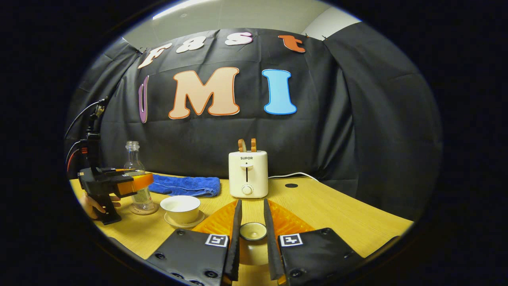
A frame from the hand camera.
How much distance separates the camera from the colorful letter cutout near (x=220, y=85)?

The depth is 58.3cm.

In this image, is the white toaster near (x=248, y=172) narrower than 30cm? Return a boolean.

True

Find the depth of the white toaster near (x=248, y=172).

Roughly 38.7cm.

